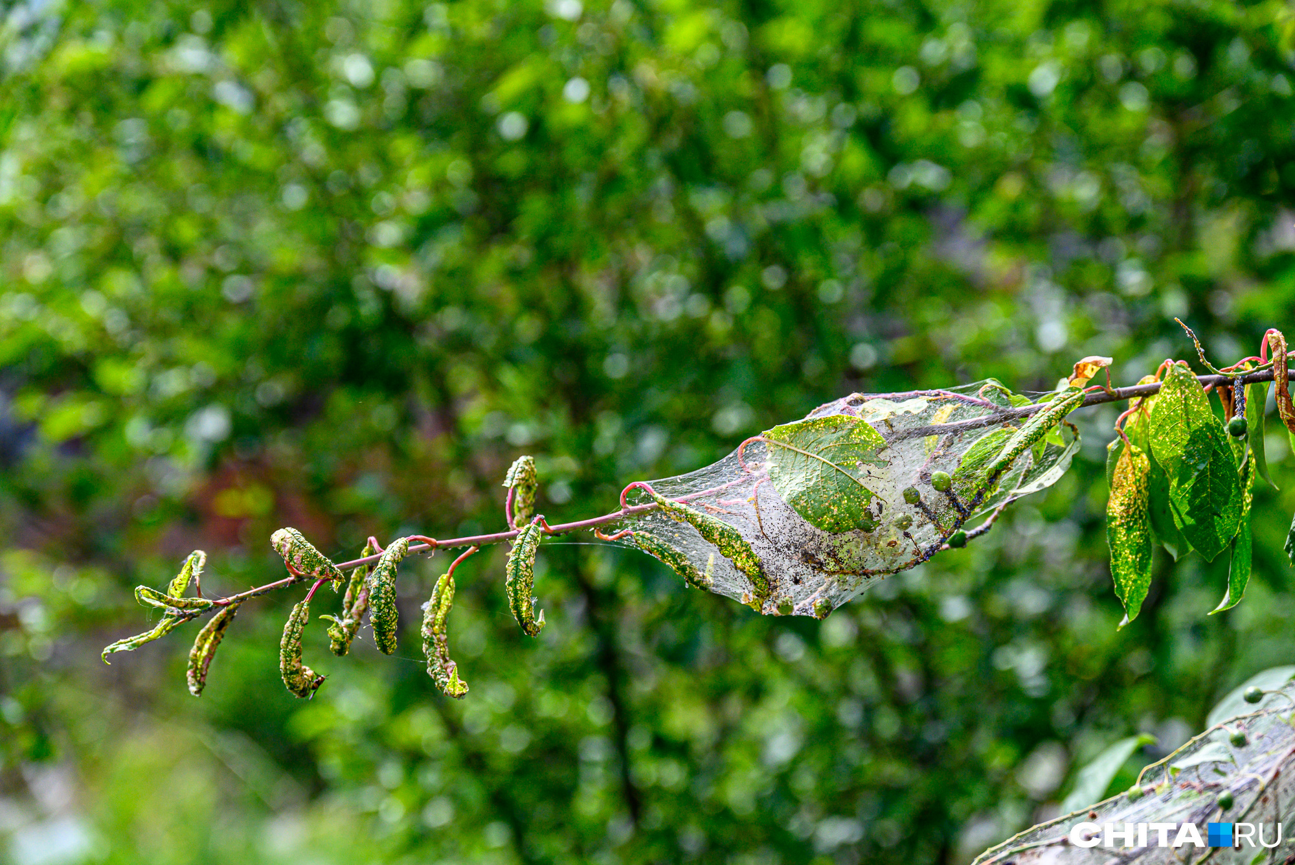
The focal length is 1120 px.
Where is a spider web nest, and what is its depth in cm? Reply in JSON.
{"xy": [844, 504], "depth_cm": 38.5}
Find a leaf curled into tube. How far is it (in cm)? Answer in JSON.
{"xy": [1129, 529], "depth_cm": 39.8}
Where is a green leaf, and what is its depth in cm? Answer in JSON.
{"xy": [1196, 462], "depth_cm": 38.1}
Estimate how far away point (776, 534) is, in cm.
41.0
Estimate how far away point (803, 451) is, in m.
0.390
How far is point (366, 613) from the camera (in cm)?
37.0
